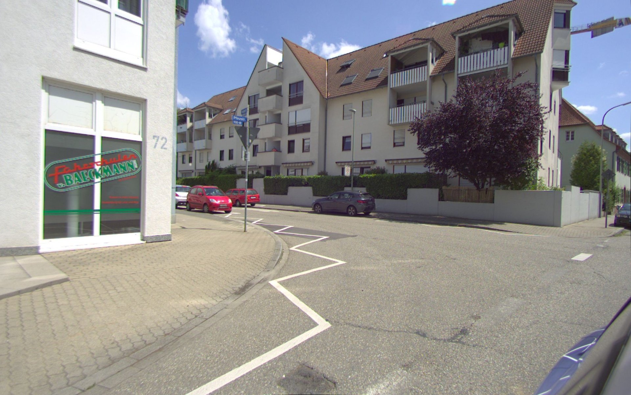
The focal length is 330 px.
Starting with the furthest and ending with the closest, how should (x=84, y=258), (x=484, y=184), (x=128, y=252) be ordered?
(x=484, y=184) > (x=128, y=252) > (x=84, y=258)

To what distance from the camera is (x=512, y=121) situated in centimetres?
1611

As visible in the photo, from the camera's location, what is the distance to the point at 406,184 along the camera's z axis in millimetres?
20760

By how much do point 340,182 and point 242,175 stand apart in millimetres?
12870

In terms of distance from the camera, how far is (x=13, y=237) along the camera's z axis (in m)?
6.10

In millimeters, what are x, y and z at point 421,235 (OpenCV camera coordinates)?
(3760, 1352, 11089)

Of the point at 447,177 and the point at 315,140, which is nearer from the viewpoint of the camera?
the point at 447,177

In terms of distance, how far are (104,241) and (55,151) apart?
6.74 feet

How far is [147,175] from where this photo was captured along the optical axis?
25.8ft

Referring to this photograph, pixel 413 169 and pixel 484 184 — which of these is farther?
pixel 413 169

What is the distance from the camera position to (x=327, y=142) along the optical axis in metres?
30.0

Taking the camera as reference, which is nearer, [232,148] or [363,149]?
[363,149]

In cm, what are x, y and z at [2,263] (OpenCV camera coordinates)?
(-510, 110, 538)

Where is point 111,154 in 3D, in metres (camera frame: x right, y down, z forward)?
(-4.54, -0.85, 7.39)

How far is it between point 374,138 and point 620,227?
52.1 feet

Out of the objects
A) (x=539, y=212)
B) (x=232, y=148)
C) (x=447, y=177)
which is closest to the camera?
(x=539, y=212)

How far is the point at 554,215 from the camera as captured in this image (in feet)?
51.9

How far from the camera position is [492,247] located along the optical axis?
357 inches

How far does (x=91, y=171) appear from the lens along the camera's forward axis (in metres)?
7.10

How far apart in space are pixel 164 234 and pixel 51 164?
273 cm

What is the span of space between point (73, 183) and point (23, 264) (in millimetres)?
2006

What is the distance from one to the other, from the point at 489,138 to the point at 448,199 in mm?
3943

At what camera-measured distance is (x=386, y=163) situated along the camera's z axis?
26035 millimetres
